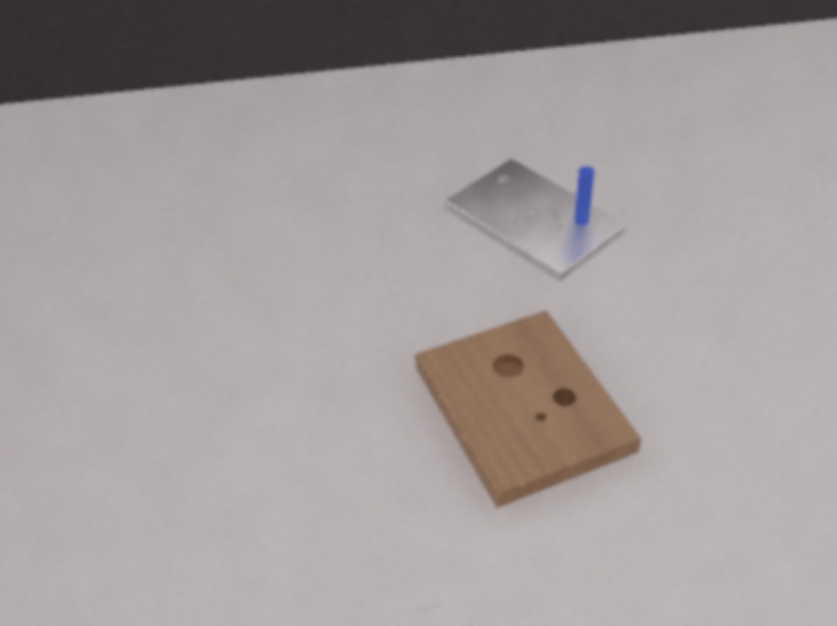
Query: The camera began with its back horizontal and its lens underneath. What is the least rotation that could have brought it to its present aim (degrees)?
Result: Approx. 45 deg
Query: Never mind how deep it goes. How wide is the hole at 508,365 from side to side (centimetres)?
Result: Approx. 2 cm
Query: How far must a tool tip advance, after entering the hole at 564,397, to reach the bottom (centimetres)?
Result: Approx. 1 cm
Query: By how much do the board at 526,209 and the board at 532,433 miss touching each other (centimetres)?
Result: Approx. 4 cm
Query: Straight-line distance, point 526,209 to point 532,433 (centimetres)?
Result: Approx. 20 cm
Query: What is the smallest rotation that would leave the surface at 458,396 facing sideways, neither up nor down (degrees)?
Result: Approx. 90 deg
